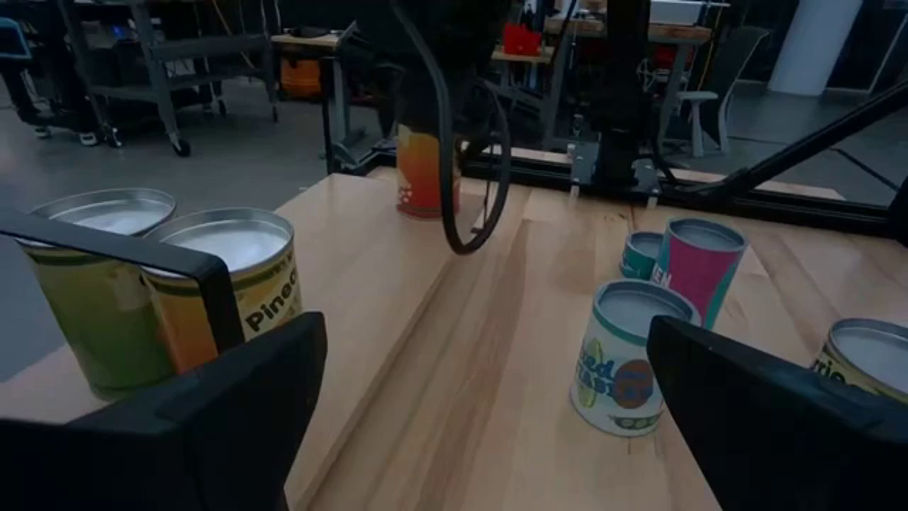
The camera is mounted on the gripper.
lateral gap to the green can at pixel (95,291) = Left by 18.1 centimeters
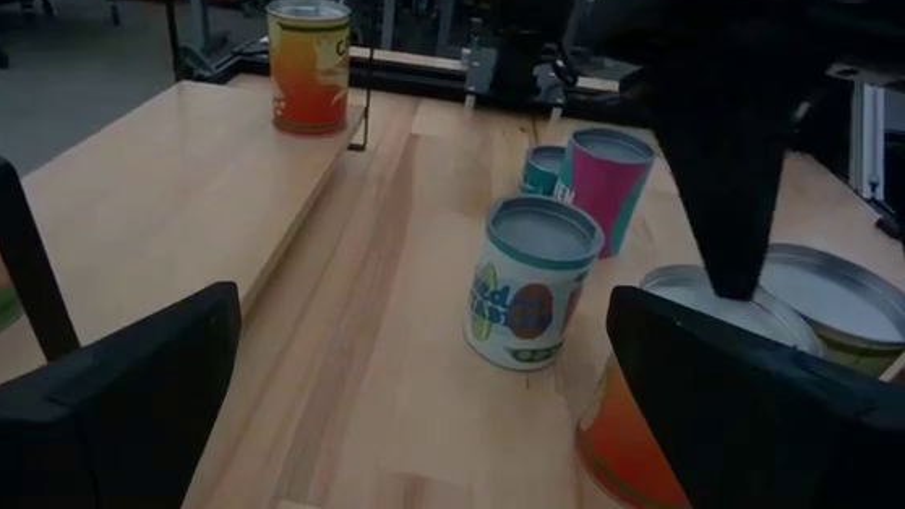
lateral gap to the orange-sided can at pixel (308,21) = Left by 7.2 centimeters
